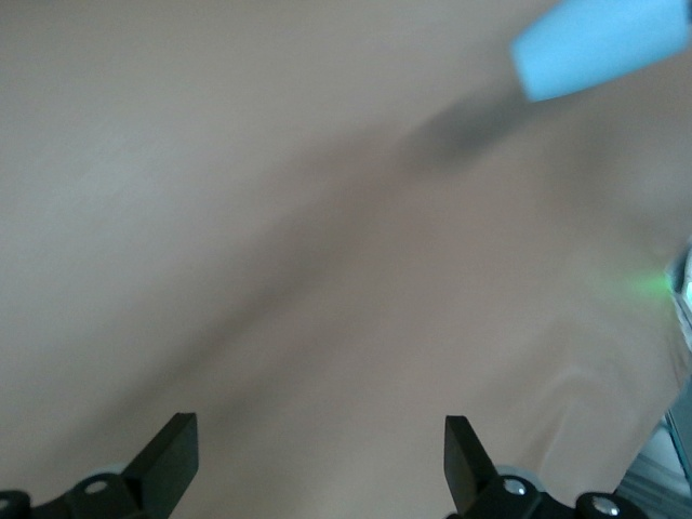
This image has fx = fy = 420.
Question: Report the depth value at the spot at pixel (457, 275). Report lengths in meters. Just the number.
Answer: 0.61

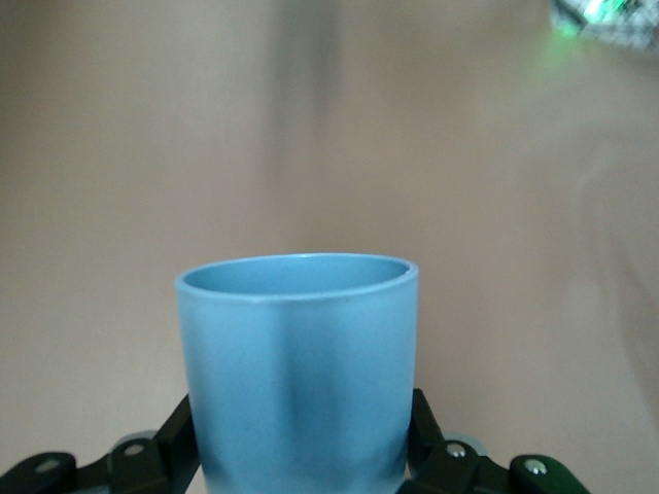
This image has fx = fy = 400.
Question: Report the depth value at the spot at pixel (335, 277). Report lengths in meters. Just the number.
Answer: 0.17

